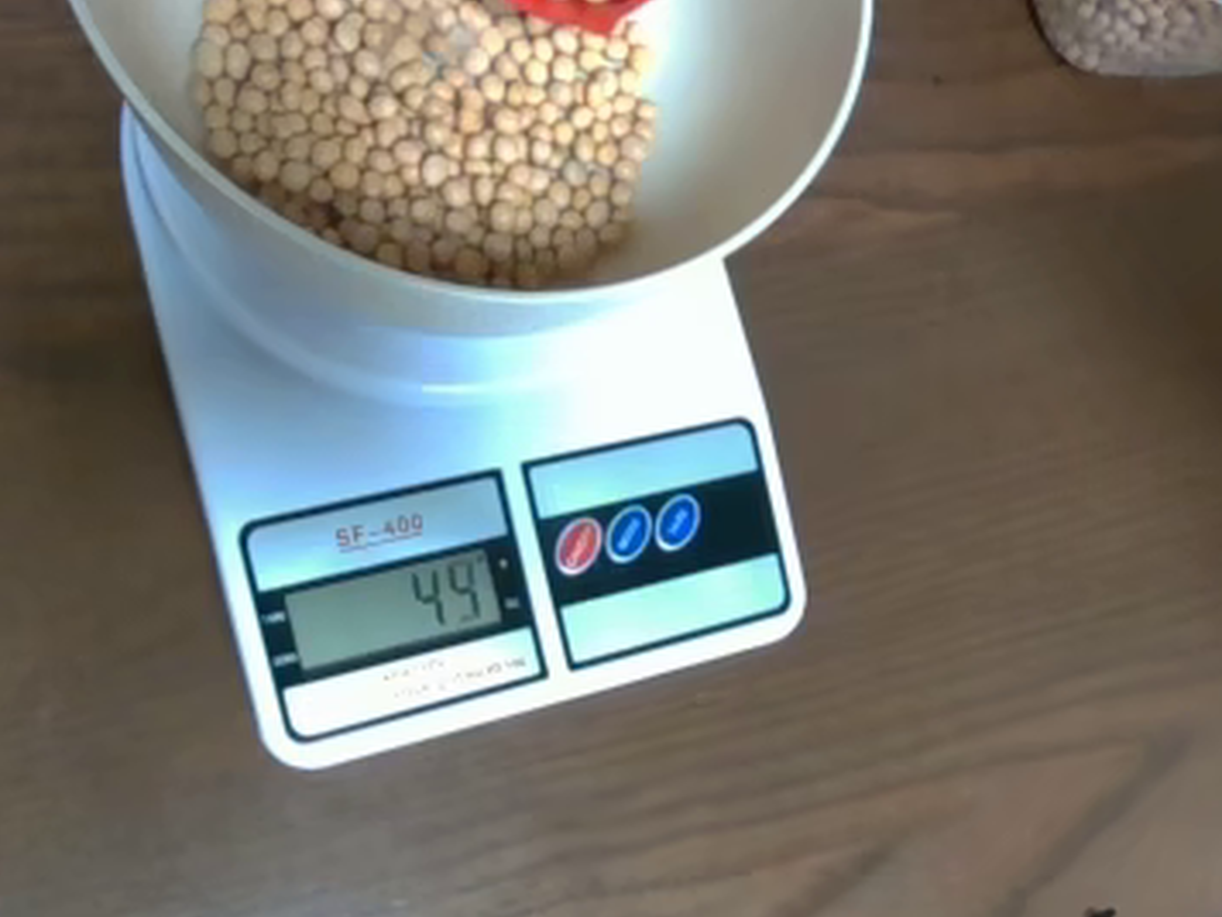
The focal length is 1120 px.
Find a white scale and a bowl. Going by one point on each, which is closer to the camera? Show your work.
White scale: at (506, 544), depth ≈ 28.6 cm
Bowl: at (763, 53), depth ≈ 25.5 cm
Comparison: 25.5 < 28.6
Closer: bowl
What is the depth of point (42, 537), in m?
0.28
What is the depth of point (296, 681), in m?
0.27
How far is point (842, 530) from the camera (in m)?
0.33
